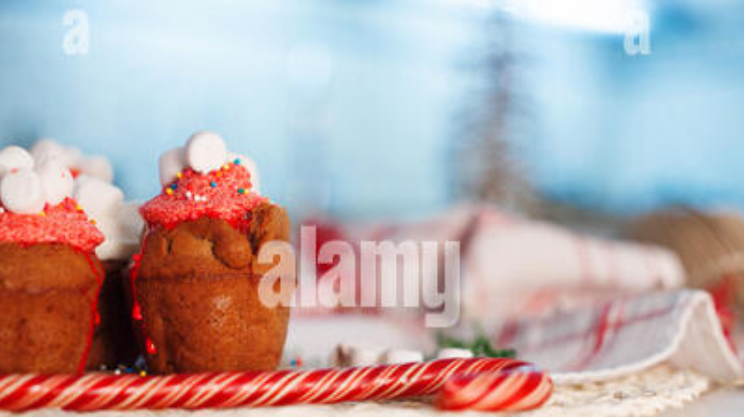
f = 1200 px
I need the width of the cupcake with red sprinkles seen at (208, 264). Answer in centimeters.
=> approximately 5.2 centimeters
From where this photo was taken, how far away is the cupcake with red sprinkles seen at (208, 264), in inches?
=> approximately 17.6 inches
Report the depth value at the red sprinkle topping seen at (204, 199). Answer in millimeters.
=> approximately 453 millimeters
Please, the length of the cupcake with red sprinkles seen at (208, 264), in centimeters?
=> approximately 9.0 centimeters
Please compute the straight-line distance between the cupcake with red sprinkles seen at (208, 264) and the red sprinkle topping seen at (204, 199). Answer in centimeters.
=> approximately 2.5 centimeters
